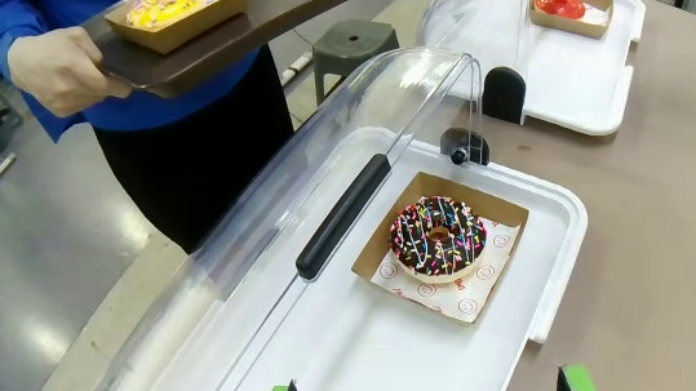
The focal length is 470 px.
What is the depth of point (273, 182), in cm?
32.6
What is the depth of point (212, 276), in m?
0.284
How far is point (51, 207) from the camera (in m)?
1.799
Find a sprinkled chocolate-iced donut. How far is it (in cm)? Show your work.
Position in the image: (437, 236)
Opposite edges: (407, 208), (467, 268)
Size in the image = sqrt((467 - 407)^2 + (268 - 208)^2) = 85 px
Physical size: about 8.6 cm
Depth = focal length * physical size / size in the image = 470 * 8.6 / 85 = 47.6 cm
